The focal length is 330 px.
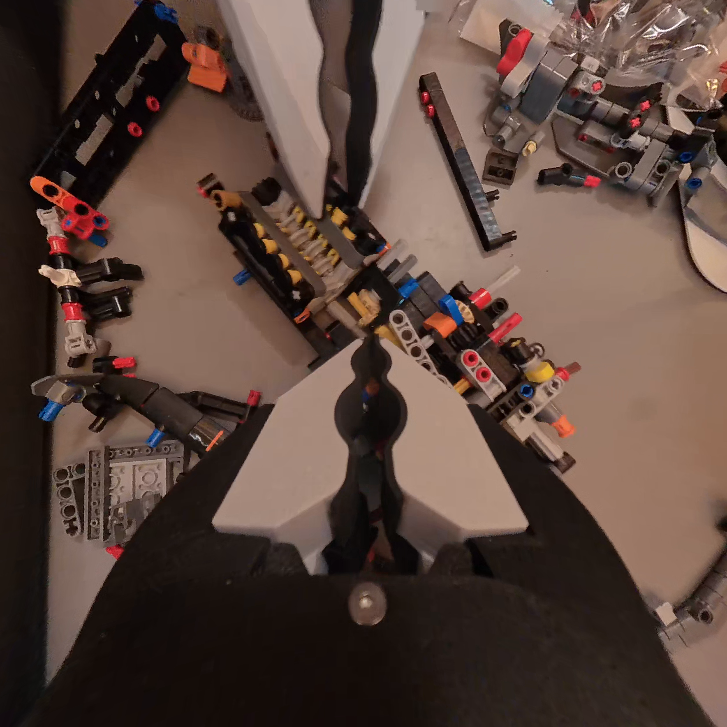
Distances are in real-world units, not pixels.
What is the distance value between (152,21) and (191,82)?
0.03 m

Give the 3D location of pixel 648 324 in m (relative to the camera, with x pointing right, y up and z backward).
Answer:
(0.151, 0.021, -0.172)

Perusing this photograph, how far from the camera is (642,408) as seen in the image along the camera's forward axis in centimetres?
16.5

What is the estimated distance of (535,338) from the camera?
17.0 cm

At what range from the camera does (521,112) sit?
18.6 centimetres

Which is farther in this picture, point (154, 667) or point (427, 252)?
point (427, 252)

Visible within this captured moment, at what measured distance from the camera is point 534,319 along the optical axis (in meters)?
0.17

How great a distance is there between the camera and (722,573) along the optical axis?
0.486 feet

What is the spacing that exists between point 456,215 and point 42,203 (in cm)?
20.2

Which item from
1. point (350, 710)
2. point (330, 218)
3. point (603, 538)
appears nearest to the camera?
point (350, 710)

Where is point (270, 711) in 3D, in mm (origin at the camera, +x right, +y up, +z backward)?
(-11, -42, -39)

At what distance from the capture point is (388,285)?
0.14 metres

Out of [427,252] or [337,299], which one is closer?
[337,299]

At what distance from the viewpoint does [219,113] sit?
0.18 meters

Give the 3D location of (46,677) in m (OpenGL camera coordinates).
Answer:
(-0.136, -0.135, -0.143)

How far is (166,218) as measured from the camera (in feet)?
0.57

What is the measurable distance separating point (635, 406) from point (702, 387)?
0.04 metres

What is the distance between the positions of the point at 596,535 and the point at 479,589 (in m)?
0.03

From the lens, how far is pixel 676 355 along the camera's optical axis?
169 millimetres

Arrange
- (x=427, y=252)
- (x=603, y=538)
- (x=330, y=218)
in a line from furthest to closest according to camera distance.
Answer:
(x=427, y=252), (x=330, y=218), (x=603, y=538)

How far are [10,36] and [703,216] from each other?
1.171ft

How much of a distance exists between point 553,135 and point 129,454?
0.27m
